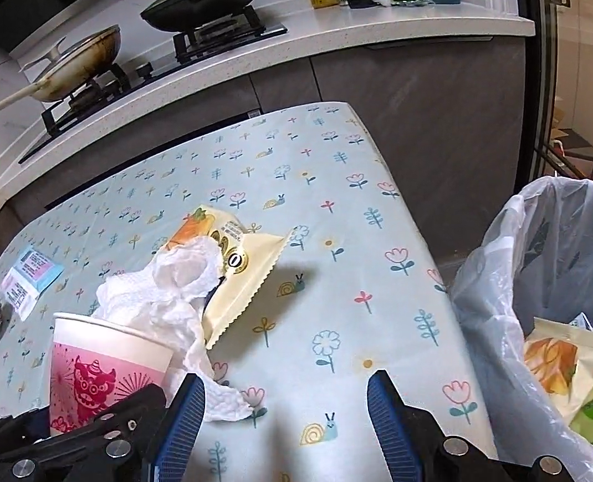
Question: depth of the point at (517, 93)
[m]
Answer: The depth is 0.646m.

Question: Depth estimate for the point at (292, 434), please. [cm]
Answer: Close to 15.2cm.

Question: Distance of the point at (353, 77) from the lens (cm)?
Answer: Somewhere near 62.4cm.

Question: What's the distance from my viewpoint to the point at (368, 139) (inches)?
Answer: Looks like 13.6in.

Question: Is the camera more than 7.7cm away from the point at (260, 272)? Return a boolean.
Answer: True

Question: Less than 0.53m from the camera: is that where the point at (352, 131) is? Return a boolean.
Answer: True

